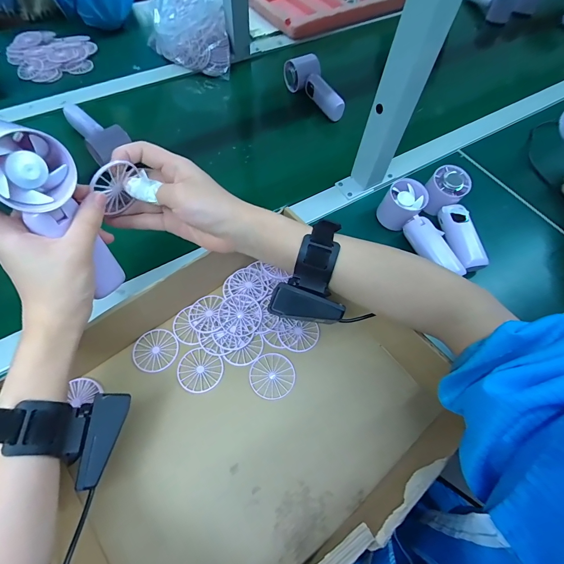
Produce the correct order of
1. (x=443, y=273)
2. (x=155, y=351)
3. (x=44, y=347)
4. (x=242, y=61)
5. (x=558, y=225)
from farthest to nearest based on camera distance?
(x=242, y=61), (x=558, y=225), (x=155, y=351), (x=443, y=273), (x=44, y=347)

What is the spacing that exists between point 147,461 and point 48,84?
0.718m

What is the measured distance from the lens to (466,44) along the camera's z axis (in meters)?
0.898

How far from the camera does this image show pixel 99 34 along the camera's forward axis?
0.696 meters

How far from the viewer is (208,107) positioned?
752 mm

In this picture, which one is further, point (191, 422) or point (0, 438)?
point (191, 422)

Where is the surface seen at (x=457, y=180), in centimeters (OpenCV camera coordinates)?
(25.3, -14.6, 45.3)

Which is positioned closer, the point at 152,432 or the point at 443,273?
the point at 443,273

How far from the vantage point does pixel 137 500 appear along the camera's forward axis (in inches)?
11.93

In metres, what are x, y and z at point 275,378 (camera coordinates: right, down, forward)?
(-0.008, 0.109, 0.357)

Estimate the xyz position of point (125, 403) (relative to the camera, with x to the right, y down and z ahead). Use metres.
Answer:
(-0.138, 0.107, 0.276)

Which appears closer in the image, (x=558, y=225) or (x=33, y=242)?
(x=33, y=242)

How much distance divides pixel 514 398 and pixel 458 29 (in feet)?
3.767

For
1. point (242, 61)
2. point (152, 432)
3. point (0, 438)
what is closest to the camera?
point (0, 438)

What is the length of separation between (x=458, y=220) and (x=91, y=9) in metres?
0.816

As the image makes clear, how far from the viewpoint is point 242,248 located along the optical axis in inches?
12.04

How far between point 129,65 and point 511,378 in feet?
2.698

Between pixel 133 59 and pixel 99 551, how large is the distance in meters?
0.816

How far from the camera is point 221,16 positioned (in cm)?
62.8

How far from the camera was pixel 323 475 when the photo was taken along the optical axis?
327mm

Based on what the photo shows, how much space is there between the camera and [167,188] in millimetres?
272

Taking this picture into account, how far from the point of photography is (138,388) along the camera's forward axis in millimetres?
348

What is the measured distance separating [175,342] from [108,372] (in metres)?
0.078
